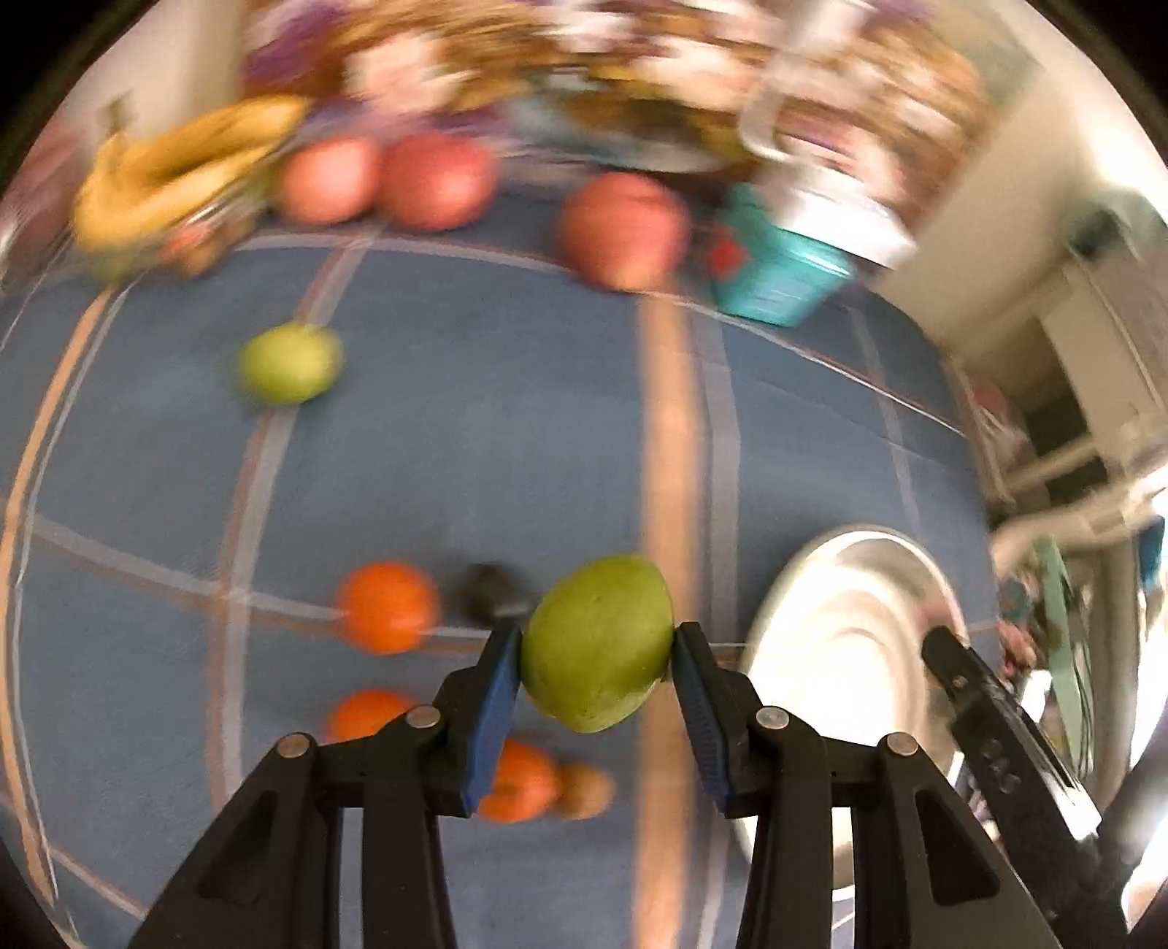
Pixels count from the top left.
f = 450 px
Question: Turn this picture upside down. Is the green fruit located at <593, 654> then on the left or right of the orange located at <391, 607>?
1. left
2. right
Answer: 1. left

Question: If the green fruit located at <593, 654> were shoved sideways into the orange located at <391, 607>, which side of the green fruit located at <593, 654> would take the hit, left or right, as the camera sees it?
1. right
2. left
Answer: 2. left

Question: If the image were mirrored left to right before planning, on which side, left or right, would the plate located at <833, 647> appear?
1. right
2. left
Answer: 2. left

